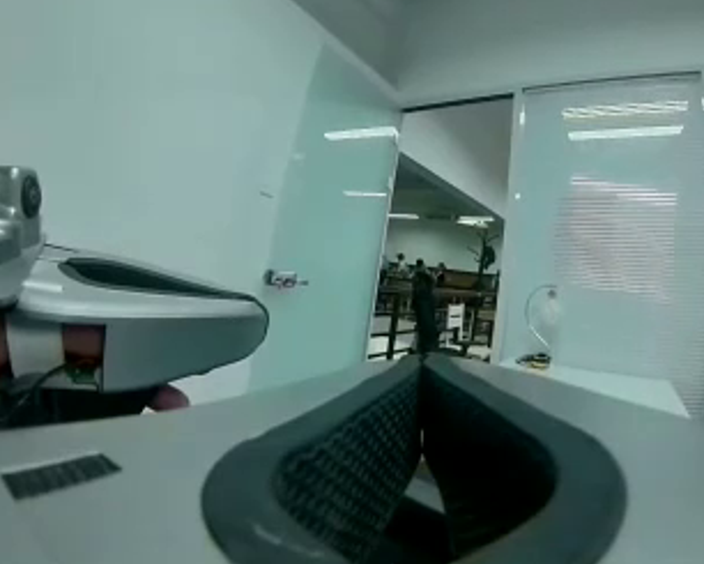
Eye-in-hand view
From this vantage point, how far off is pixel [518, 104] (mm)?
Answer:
It's 1727 mm away.
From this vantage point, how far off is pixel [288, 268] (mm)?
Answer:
It's 1919 mm away.
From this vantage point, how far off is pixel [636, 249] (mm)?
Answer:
It's 1328 mm away.
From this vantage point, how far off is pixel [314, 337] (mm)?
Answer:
It's 2117 mm away.
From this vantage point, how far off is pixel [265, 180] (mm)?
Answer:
It's 1728 mm away.
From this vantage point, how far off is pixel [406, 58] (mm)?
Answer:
It's 2330 mm away.
